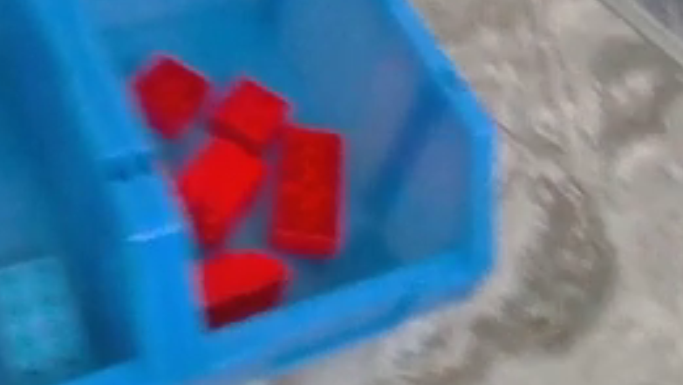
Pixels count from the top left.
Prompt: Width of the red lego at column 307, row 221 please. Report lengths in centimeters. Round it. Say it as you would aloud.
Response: Three centimetres.

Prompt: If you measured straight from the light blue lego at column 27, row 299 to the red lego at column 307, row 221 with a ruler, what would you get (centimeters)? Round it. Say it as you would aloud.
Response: Fourteen centimetres.

